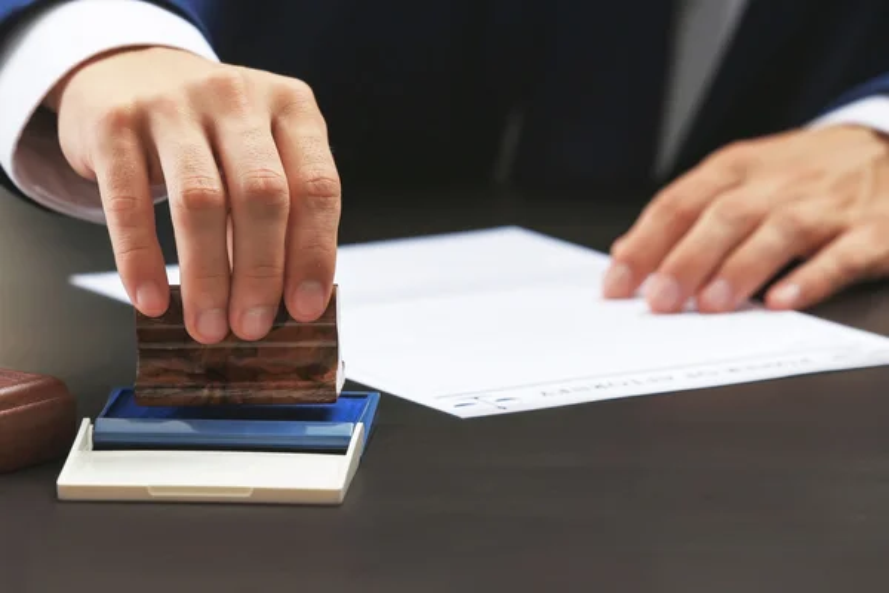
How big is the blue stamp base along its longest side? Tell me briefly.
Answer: Approximately 100 millimetres.
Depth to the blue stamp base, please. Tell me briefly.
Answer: Estimated at 720 millimetres.
